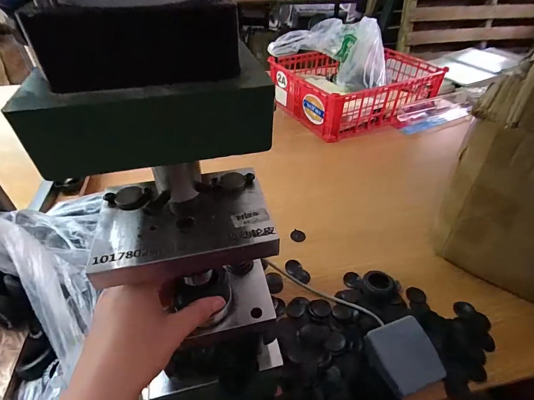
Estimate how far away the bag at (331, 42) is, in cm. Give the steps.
Edge pixels: (267, 51), (384, 48)
True size ≈ 35.9 cm
Size in pixels = √((384 − 267)² + (51 − 48)²) = 117 px
Focal length ≈ 310 px
Distance from the camera = focal length × true size / size in pixels = 310 × 35.9 / 117 = 95.1 cm
